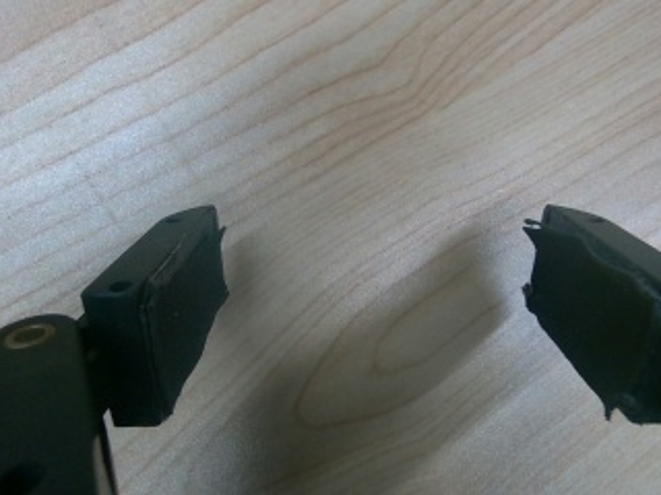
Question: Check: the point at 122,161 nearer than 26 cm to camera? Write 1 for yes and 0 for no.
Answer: 1

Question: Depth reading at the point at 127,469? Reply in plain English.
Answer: From where the picture was taken, the point at 127,469 is about 10.0 cm away.

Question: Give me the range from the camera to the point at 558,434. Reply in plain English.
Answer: The depth of the point at 558,434 is 10.6 cm.

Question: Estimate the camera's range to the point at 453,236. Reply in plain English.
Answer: The point at 453,236 is at a depth of 11.0 cm.

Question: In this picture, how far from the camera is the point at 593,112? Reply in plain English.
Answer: The scene depth at the point at 593,112 is 11.7 cm.

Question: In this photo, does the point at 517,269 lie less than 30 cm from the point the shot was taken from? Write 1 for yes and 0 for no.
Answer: 1

